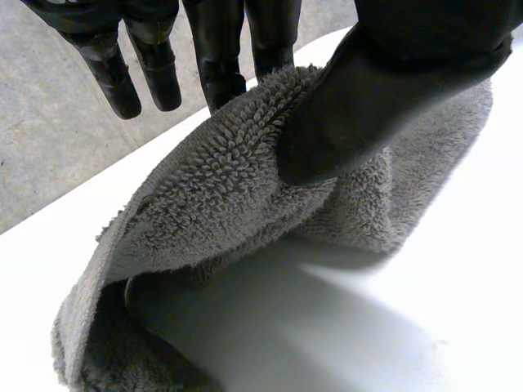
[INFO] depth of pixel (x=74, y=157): 616 mm
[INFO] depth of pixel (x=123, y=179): 560 mm
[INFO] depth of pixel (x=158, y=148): 632 mm
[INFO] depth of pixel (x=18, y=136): 559 mm
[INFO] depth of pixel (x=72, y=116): 604 mm
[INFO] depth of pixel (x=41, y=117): 575 mm
